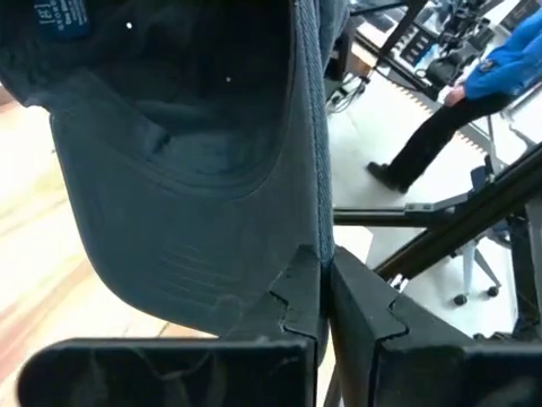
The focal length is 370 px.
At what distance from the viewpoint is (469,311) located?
1.98m

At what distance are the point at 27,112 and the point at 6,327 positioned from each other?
0.32 meters

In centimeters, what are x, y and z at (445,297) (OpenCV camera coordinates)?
(96.6, 52.2, 196.6)

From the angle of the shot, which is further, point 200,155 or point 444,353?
point 200,155

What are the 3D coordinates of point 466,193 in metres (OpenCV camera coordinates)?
(0.237, -0.012, 0.430)

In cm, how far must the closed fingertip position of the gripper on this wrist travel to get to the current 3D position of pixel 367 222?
39.4

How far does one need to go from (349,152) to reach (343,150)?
47mm

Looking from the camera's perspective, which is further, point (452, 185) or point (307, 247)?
point (452, 185)

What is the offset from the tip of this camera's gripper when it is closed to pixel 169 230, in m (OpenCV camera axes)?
(-0.061, -0.008, 0.060)

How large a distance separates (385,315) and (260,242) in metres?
0.08

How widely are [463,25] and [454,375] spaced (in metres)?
1.69

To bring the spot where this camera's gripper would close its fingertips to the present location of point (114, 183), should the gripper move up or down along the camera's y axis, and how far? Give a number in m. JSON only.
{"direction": "up", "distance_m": 0.029}

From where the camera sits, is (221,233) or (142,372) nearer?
(142,372)

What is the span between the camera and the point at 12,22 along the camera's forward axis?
0.547ft

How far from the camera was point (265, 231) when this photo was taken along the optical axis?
0.14m

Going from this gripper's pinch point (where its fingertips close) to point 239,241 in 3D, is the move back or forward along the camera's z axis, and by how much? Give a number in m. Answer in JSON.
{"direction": "forward", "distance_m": 0.043}

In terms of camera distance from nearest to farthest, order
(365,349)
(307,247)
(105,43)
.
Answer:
(365,349), (307,247), (105,43)

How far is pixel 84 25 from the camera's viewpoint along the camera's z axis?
0.17m

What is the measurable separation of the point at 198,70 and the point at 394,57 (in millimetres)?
1468

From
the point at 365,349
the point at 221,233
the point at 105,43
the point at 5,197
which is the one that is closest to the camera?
the point at 365,349

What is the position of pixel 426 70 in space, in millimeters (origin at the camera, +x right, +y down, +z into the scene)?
(623, -532, 1434)

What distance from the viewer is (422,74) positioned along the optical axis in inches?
56.79

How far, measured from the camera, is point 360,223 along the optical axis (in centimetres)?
49.1

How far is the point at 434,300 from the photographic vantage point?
1.91 meters

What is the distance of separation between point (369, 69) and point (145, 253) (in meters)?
1.34

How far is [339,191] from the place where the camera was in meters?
2.09

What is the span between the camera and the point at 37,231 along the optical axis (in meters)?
0.45
